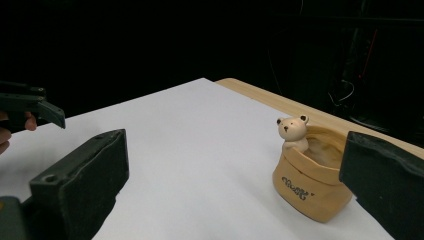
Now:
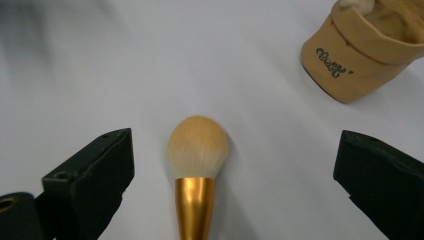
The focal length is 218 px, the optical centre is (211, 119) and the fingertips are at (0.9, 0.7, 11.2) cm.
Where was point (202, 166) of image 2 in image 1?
out of view
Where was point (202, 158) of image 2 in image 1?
out of view
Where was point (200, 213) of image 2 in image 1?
out of view
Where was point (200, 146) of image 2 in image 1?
out of view
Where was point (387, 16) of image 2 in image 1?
[326, 147]
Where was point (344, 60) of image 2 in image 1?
[303, 185]
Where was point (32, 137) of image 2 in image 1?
out of view
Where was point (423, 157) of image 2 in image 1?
out of view
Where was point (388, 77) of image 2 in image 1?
[342, 196]
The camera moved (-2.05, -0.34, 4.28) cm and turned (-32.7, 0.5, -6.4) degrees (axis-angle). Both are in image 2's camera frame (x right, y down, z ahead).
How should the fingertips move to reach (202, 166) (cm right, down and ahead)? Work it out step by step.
In image 1: out of view, so can't triangulate
Depth ≈ 15.5 cm
Right of the camera = (x − centre x) × depth / focal length = (202 − 211) × 15.5 / 218 = -0.6 cm
Down from the camera = (y − centre y) × depth / focal length = (166 − 119) × 15.5 / 218 = 3.3 cm
Offset = (right, down, depth) − fingertips = (-0.6, 3.3, 15.5) − (0.9, 0.7, 11.2) = (-1.5, 2.6, 4.3) cm
Between the fingers? no
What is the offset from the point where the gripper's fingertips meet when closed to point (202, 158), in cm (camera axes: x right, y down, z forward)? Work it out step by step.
In image 1: out of view, so can't triangulate
Depth ≈ 15.5 cm
Right of the camera = (x − centre x) × depth / focal length = (202 − 211) × 15.5 / 218 = -0.6 cm
Down from the camera = (y − centre y) × depth / focal length = (158 − 119) × 15.5 / 218 = 2.8 cm
Offset = (right, down, depth) − fingertips = (-0.6, 2.8, 15.5) − (0.9, 0.7, 11.2) = (-1.5, 2.1, 4.3) cm
Between the fingers? no
